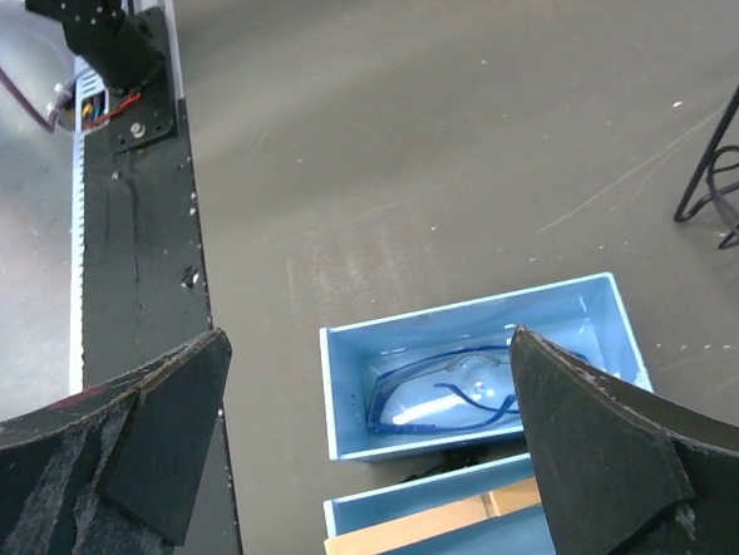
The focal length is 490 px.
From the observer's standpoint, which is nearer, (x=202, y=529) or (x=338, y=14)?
(x=202, y=529)

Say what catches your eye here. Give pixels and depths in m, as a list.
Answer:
- tan wooden clamp (432, 528): 0.247 m
- blue bins (370, 337): 0.306 m

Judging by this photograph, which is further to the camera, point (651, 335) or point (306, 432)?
point (306, 432)

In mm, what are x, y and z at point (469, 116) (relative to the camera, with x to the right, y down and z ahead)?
(85, -137, 414)

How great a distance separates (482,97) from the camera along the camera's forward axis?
418mm

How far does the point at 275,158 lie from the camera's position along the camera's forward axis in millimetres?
449

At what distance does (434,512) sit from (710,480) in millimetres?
213

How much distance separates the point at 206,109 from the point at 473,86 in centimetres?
26.5

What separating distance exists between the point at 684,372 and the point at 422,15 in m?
0.386

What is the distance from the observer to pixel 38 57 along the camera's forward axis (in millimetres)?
601

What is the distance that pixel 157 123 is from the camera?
1.617ft

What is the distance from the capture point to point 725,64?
0.372 m

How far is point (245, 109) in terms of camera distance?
1.585 feet

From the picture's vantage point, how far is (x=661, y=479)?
0.071 metres

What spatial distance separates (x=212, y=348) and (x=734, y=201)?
0.364 metres

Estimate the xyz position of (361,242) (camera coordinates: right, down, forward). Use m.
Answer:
(-0.006, -0.028, 0.393)

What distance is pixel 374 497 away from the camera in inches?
10.09
